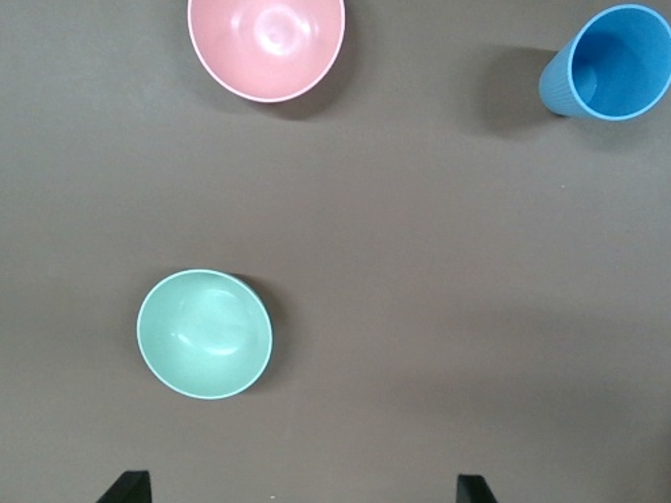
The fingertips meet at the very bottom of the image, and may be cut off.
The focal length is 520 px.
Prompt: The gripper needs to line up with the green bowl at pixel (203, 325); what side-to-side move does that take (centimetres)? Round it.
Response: left by 14 centimetres

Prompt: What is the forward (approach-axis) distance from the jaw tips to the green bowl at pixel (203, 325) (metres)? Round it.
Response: 0.40 metres

